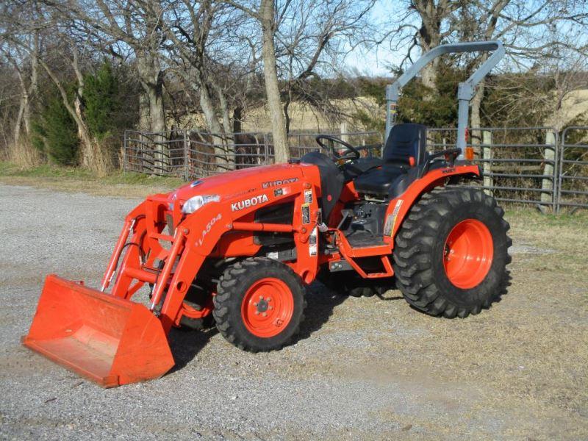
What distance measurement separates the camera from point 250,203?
495 centimetres

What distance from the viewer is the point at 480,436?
371 cm

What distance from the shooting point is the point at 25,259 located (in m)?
8.31

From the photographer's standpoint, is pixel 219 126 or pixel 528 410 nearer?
pixel 528 410

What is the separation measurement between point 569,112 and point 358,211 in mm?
9293

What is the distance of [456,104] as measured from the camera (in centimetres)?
1538

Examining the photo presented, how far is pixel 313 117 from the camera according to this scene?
22797 mm

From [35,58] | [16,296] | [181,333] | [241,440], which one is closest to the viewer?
[241,440]

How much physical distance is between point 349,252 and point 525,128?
759 cm

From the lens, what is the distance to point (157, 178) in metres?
19.9

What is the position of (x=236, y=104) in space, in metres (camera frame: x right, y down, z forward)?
(-1.85, -3.74, 21.62)

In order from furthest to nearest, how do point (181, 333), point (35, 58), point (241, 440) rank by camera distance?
point (35, 58) > point (181, 333) > point (241, 440)

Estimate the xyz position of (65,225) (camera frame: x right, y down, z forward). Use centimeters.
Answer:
(-374, 8, 1099)

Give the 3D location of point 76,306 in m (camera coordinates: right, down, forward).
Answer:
(-1.63, 0.65, 5.04)

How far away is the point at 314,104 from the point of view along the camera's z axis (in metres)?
21.2

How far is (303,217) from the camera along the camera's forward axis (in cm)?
525

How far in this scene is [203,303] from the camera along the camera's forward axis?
518cm

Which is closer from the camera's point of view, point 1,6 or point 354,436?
point 354,436

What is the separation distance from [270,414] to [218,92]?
55.5 feet

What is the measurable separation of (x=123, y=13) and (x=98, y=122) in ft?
19.7

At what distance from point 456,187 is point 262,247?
1922 millimetres

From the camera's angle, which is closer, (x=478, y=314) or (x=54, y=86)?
(x=478, y=314)

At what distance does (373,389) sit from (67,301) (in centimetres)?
239
